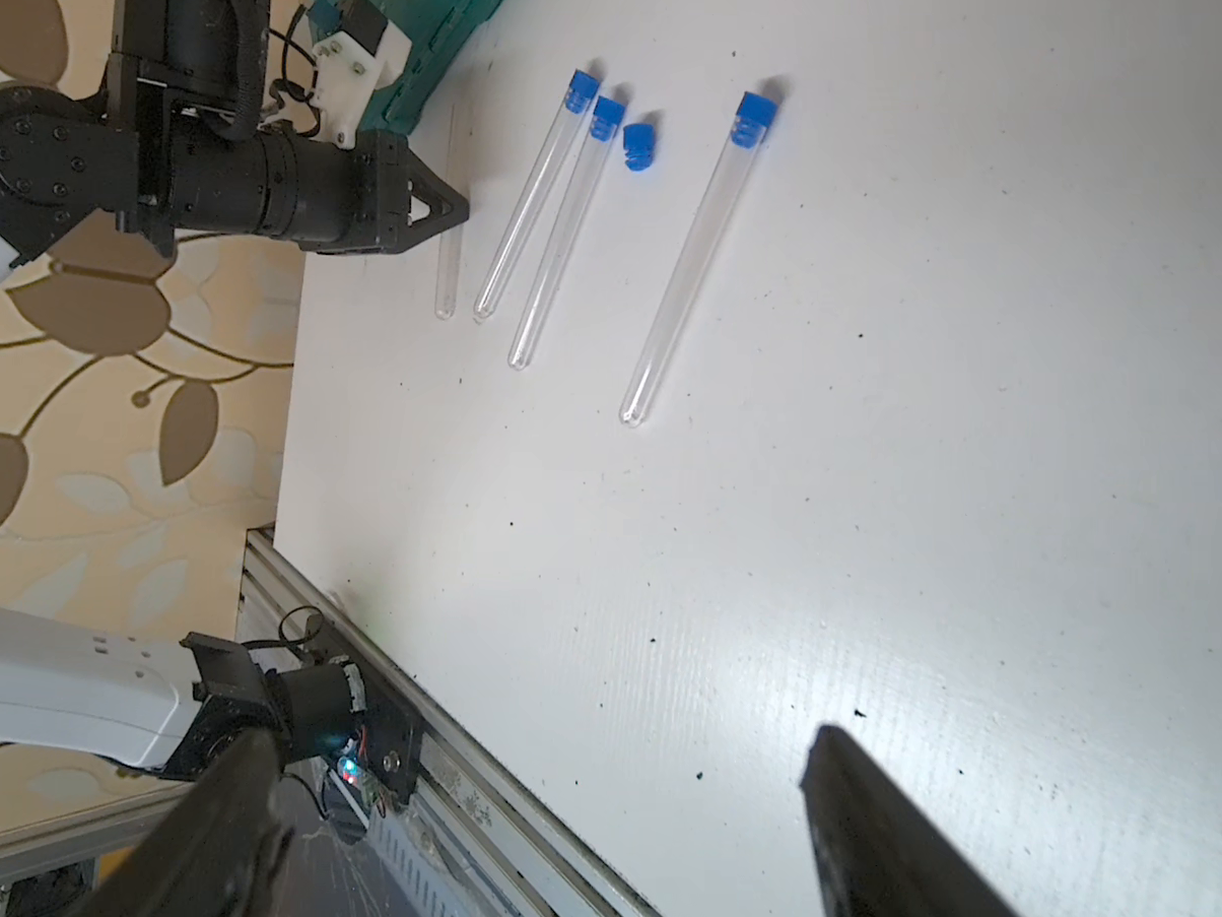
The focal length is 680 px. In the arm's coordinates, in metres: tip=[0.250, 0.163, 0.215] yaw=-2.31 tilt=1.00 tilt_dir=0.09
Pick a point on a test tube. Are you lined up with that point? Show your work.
Test tube: pixel (756, 111)
Spot straight below the gripper: (1002, 606)
Gap right in the image ≈ -0.075 m
Gap up in the image ≈ 0.192 m
Image right, in the arm's axes = (cos(yaw), sin(yaw)) = (cos(-2.31), sin(-2.31)) = (-0.674, -0.739)
Image up, in the arm's axes = (-sin(yaw), cos(yaw)) = (0.739, -0.674)
Move = gap right × image right + gap up × image up = -0.075 × (-0.674, -0.739) + 0.192 × (0.739, -0.674) = (0.192, -0.074) m
New position = tip + move = (0.250, 0.163) + (0.192, -0.074) = (0.442, 0.089) m
Length of the move = √(0.192² + (-0.074)²) = 0.206 m
Lined up (within 0.02 m)? 0.206 ≥ 0.02, so no
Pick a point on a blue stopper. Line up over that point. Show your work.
Blue stopper: pixel (641, 136)
Spot straight below the gripper: (1002, 606)
Gap right in the image ≈ -0.144 m
Gap up in the image ≈ 0.208 m
Image right, in the arm's axes = (cos(yaw), sin(yaw)) = (cos(-2.31), sin(-2.31)) = (-0.674, -0.739)
Image up, in the arm's axes = (-sin(yaw), cos(yaw)) = (0.739, -0.674)
Move = gap right × image right + gap up × image up = -0.144 × (-0.674, -0.739) + 0.208 × (0.739, -0.674) = (0.251, -0.034) m
New position = tip + move = (0.250, 0.163) + (0.251, -0.034) = (0.501, 0.129) m
Length of the move = √(0.251² + (-0.034)²) = 0.253 m
Lined up to begin with (within 0.02 m)? 0.253 ≥ 0.02, so no
